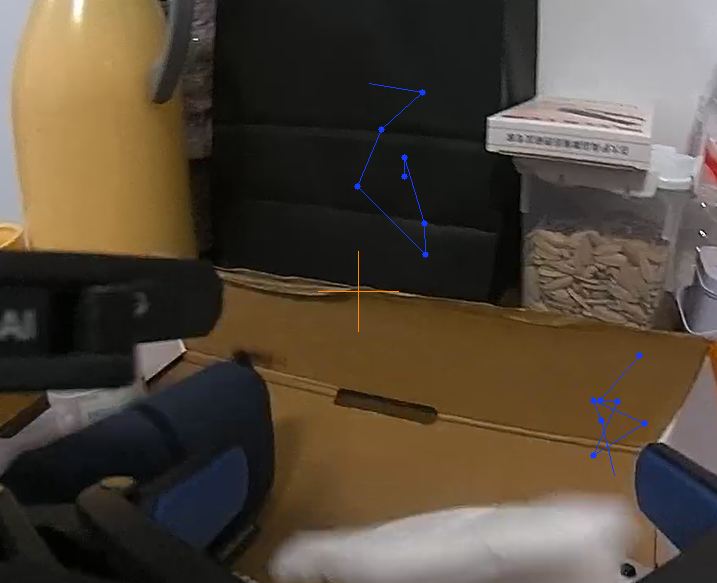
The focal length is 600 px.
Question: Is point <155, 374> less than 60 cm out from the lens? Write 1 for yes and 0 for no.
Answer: 1

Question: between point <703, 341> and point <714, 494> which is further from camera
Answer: point <703, 341>

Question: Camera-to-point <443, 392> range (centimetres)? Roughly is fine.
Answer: 31

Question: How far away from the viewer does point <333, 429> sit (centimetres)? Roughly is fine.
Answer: 31

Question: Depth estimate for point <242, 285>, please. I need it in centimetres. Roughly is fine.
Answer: 33

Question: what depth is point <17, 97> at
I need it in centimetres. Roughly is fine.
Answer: 37

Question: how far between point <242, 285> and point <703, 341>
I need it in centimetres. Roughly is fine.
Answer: 24

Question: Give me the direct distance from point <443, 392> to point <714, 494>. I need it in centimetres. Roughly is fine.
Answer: 22

